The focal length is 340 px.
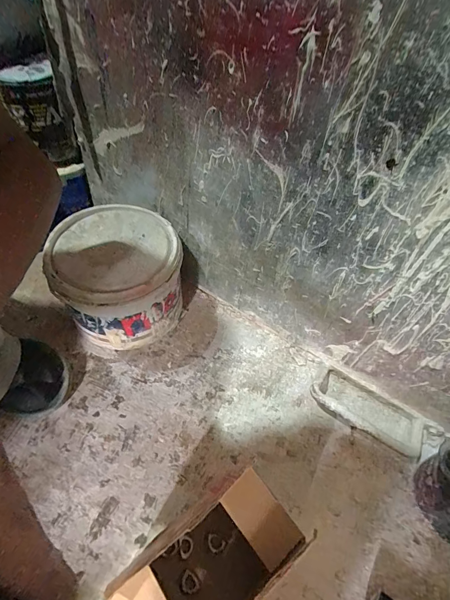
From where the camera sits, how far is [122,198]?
1.785ft

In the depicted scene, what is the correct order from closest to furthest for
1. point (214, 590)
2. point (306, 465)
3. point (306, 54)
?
point (306, 54) → point (214, 590) → point (306, 465)

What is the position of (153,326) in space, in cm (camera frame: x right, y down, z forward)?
(-10.4, 3.9, 49.3)

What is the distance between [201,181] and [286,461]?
0.37 meters

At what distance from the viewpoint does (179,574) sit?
0.35m

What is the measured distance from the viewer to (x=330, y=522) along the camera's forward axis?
1.313 feet

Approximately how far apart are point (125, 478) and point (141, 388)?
11.4 centimetres

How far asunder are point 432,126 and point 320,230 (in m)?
0.14

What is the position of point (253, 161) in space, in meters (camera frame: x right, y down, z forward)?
(0.030, -0.149, 0.362)

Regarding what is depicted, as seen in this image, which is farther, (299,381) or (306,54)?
(299,381)

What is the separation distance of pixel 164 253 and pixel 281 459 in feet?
1.02

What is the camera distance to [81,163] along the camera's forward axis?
556 mm

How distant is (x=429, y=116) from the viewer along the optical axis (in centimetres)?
24.9

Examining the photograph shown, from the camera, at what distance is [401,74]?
0.23 metres

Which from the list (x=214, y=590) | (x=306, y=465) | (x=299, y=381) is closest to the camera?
(x=214, y=590)

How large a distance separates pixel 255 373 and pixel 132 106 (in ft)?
1.29

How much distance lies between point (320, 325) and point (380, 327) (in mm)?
81

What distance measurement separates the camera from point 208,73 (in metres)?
0.33

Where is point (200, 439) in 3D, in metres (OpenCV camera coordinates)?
(-0.032, 0.182, 0.441)

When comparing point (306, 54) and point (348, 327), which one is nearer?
point (306, 54)

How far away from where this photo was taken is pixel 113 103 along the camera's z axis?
43.0cm

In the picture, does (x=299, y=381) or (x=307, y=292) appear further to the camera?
(x=299, y=381)

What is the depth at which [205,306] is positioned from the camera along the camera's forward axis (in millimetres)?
571
